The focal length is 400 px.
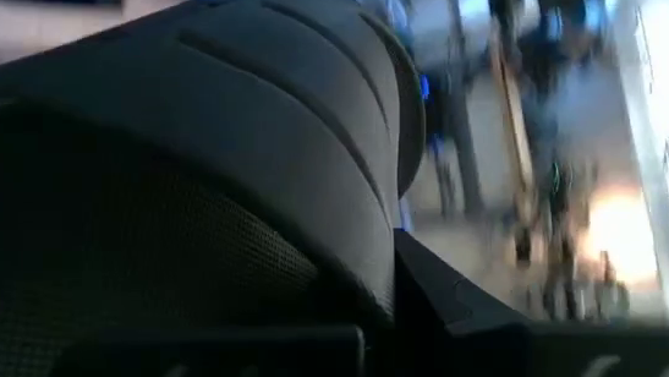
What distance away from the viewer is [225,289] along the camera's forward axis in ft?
0.24

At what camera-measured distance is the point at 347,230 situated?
2.92 inches

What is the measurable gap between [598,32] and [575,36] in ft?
0.36

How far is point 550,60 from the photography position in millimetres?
1978

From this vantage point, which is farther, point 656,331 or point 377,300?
point 377,300

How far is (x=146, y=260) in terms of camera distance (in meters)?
0.07

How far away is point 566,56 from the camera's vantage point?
196.0cm

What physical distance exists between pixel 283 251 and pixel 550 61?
2309 millimetres

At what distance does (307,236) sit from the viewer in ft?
0.22

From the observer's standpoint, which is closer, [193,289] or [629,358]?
[629,358]

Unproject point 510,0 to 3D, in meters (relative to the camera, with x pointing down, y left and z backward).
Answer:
(-0.925, -0.867, -1.905)

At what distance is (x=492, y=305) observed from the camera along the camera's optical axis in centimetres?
6.6

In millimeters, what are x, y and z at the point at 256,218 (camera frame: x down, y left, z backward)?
(5, 13, -67)

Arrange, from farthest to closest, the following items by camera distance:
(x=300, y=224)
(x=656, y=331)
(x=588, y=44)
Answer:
(x=588, y=44) → (x=300, y=224) → (x=656, y=331)

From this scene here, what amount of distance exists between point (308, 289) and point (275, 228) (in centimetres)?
1.2

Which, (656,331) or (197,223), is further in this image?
(197,223)

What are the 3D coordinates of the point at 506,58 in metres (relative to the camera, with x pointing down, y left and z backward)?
(-0.677, -0.896, -2.022)

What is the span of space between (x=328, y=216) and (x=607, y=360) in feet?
0.15

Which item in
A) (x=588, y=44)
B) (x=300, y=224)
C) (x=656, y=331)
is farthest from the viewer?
(x=588, y=44)

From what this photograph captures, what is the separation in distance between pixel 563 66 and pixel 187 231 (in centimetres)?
233.9

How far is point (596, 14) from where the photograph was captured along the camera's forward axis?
1.88 meters

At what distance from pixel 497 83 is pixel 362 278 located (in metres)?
2.21

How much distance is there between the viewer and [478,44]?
1979 millimetres
